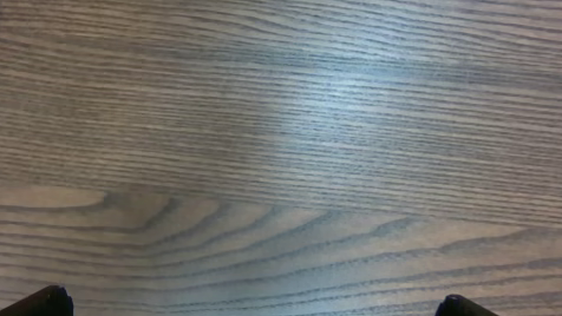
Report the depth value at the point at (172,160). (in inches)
8.9 inches

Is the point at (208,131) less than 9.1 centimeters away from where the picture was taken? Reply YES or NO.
NO

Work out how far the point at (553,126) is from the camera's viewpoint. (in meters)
0.234 meters

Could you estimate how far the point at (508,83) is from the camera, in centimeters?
23.1 centimeters

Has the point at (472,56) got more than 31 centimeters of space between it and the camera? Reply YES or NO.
NO

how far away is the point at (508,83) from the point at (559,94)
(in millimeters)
31 millimeters

